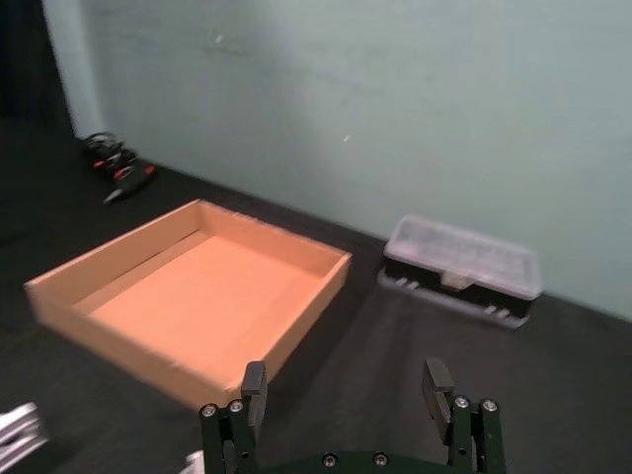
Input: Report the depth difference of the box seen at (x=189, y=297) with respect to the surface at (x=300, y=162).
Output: about -0.479 m
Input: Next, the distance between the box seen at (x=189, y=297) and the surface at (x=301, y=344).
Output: about 0.119 m
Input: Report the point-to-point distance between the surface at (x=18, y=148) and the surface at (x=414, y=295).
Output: about 0.663 m
